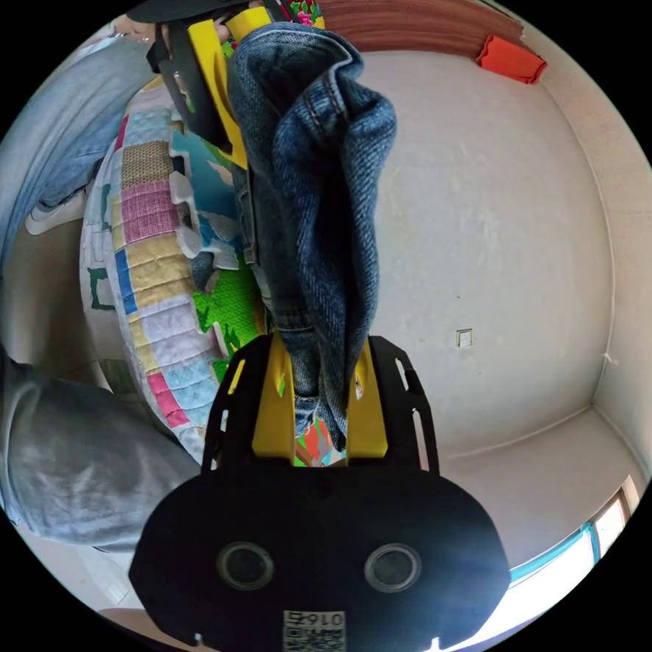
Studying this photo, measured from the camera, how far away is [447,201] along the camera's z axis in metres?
1.059

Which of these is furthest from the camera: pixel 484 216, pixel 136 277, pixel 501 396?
pixel 501 396

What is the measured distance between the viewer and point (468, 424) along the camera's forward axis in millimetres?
1481

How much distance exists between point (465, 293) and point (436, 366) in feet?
1.837

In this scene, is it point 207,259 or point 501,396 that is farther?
point 501,396

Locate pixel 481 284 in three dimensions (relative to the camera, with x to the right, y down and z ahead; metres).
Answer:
(1.045, -0.283, 1.156)

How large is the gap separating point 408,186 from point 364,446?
1.479 m

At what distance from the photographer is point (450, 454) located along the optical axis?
5.311 feet

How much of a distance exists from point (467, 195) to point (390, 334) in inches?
43.10

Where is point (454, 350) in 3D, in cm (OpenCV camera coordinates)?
(92.9, 17.3, 133.2)

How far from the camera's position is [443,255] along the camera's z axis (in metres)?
1.172

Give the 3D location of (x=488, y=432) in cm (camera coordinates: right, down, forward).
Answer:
(156.2, 100.3, 146.0)

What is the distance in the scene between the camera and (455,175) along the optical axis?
98.7 cm

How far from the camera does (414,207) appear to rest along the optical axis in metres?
1.126

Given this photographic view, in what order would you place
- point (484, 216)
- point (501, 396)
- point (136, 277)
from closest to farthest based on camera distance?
point (136, 277) → point (484, 216) → point (501, 396)

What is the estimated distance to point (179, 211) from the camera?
10.39 inches

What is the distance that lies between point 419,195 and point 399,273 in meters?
0.533

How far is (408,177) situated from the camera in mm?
1071

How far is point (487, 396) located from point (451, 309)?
85.8cm

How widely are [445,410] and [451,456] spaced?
0.672m

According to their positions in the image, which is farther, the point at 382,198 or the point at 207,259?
the point at 382,198

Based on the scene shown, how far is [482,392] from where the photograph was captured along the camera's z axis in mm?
1368
